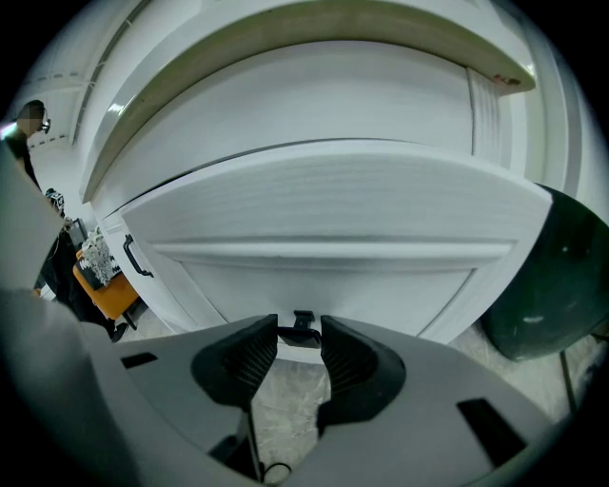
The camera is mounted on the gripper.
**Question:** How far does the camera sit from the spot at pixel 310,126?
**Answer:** 8.6 cm

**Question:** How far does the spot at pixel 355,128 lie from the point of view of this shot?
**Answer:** 8.2 cm

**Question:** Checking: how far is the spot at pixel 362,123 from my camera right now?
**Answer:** 7.9 cm

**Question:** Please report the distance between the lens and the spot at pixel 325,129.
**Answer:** 8.5 cm

